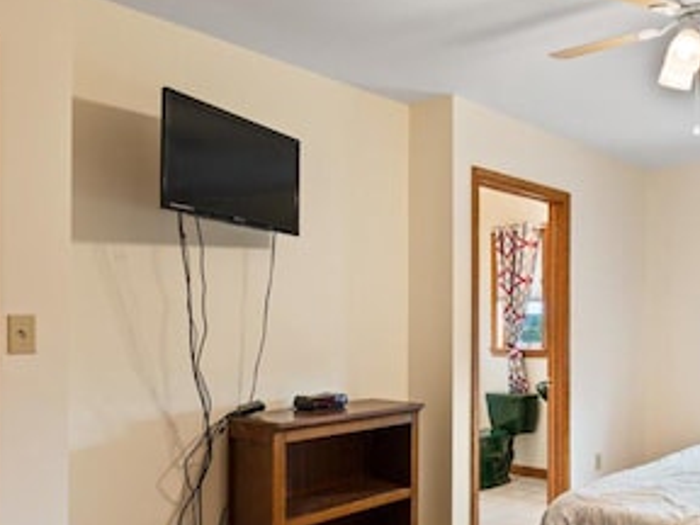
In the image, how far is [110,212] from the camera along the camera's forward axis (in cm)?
285

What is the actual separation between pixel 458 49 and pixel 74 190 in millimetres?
1560

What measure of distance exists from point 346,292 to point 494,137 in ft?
3.90

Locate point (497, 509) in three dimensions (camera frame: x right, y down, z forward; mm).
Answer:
(1047, 1751, 4834)

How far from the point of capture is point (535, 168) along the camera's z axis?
4.11 meters

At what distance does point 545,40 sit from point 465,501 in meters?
2.29

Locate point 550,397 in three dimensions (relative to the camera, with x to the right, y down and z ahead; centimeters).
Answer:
(129, 86, 434)

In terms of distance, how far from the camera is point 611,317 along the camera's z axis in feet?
15.2

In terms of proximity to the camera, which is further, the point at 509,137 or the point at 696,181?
the point at 696,181

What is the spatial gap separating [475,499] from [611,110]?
2.22 meters

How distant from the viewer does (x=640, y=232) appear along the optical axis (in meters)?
4.95

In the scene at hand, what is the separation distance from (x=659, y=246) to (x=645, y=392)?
1.09 metres

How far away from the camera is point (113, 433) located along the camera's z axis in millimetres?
2793

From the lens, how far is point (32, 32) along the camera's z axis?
2404 millimetres

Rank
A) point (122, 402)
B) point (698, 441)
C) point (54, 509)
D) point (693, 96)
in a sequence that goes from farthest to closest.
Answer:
point (698, 441) → point (693, 96) → point (122, 402) → point (54, 509)

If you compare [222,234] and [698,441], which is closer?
[222,234]

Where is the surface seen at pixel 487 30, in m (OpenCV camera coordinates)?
(0.55, -0.91, 2.80)

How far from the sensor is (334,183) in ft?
11.7

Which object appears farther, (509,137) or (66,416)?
(509,137)

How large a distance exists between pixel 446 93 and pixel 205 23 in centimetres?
119

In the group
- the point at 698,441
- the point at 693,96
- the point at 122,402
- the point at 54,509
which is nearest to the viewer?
the point at 54,509

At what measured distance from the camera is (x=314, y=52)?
3228 mm

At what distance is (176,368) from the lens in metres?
2.97
